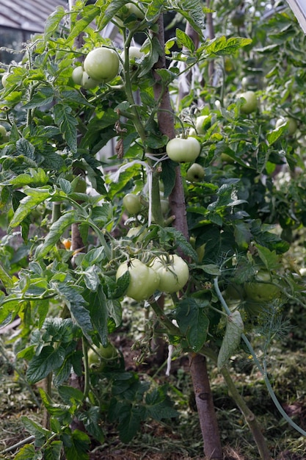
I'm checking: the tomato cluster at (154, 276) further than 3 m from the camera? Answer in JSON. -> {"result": false}
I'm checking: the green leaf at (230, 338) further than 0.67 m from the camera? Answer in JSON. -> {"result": true}
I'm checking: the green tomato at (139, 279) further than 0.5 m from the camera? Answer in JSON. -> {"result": true}
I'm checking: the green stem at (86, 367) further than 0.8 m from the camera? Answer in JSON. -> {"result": true}
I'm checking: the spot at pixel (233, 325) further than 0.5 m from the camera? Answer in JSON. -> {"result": true}
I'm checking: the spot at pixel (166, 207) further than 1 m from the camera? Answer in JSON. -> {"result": true}
